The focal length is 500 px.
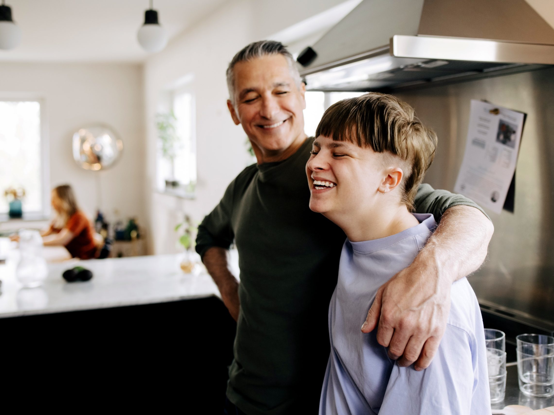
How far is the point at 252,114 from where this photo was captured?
1231 mm

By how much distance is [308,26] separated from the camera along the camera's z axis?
9.51 ft

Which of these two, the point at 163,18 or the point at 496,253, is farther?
the point at 163,18

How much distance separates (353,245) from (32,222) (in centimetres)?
665

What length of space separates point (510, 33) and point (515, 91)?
0.77ft

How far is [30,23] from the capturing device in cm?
456

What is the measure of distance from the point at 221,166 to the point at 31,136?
398 centimetres

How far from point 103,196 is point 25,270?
4681 millimetres

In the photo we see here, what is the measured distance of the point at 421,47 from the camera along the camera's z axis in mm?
1141

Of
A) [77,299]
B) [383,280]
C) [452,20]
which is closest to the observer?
[383,280]

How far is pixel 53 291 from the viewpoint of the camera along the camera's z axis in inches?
94.2

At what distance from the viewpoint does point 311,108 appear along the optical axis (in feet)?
10.1

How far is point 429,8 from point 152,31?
216 cm

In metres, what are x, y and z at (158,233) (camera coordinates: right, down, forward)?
(-1.52, 0.34, 6.37)

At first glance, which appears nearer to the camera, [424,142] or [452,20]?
[424,142]

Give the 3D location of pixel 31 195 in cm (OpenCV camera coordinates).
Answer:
(-339, -17, 678)

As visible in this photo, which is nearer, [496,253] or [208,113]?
[496,253]

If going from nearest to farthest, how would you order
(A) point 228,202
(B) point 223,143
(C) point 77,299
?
1. (A) point 228,202
2. (C) point 77,299
3. (B) point 223,143

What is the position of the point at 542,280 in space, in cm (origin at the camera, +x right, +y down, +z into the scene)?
(73, 20, 139)

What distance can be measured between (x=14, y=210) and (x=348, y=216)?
6715 mm

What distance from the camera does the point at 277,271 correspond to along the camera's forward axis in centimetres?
117

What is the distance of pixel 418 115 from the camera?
1.82 m

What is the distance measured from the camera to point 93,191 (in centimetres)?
685
